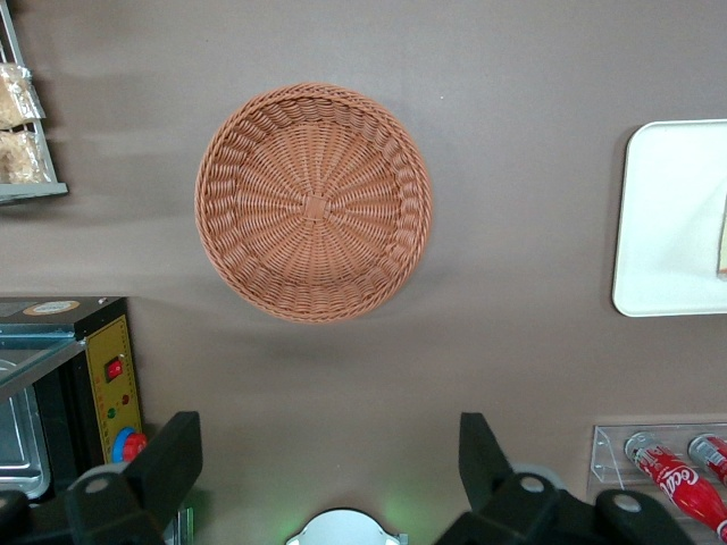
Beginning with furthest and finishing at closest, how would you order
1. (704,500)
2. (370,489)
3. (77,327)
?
(370,489) > (704,500) > (77,327)

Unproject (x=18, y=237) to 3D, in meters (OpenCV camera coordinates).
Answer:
(-0.479, -0.056, 0.603)

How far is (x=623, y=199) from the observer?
23.28 inches

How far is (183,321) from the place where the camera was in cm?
63.4

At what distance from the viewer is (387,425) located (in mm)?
675

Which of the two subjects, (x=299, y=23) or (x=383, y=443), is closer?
(x=299, y=23)

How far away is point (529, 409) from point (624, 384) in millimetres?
146

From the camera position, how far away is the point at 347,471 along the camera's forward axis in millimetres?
694

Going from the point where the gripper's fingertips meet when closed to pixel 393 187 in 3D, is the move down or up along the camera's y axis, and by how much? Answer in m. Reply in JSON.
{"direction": "up", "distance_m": 0.170}

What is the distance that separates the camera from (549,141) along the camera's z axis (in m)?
0.577

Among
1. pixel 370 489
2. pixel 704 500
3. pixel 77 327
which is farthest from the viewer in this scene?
pixel 370 489

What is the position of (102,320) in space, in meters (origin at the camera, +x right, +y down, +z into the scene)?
(-0.339, 0.054, 0.563)

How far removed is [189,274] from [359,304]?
0.811ft

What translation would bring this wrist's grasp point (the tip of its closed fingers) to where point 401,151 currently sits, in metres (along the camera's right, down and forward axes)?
(0.055, -0.207, 0.372)

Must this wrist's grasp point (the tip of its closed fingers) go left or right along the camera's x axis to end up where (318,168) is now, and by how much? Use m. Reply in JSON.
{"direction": "left", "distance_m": 0.050}

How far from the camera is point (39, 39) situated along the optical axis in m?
0.545

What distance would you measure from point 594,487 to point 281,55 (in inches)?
31.19

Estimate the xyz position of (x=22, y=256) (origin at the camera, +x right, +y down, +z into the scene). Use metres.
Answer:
(-0.479, -0.031, 0.610)

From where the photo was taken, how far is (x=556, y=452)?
68.8 cm

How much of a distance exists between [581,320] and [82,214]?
0.715 meters

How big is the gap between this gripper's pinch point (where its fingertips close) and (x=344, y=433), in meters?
0.547

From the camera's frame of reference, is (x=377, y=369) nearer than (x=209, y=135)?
No

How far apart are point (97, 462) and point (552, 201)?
68.2 centimetres

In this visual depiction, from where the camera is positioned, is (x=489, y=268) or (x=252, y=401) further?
(x=252, y=401)

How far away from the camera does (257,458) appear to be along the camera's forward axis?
2.257 feet

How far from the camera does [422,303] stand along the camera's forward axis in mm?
629

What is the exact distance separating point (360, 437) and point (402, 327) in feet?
0.625
